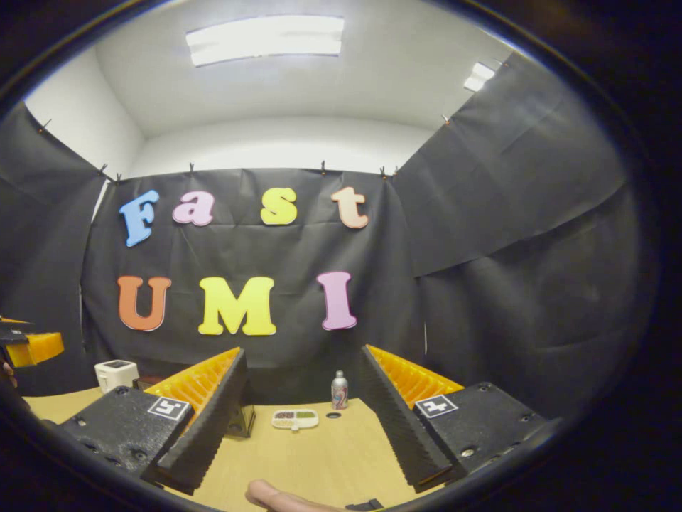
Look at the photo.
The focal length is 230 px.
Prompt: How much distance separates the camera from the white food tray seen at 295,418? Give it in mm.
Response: Approximately 597 mm.

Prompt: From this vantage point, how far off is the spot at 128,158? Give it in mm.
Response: Approximately 1203 mm.

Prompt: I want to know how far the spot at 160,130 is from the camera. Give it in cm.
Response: Approximately 148.0 cm.

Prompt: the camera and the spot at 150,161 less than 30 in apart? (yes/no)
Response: No.

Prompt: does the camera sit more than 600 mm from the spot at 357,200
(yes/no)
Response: Yes.

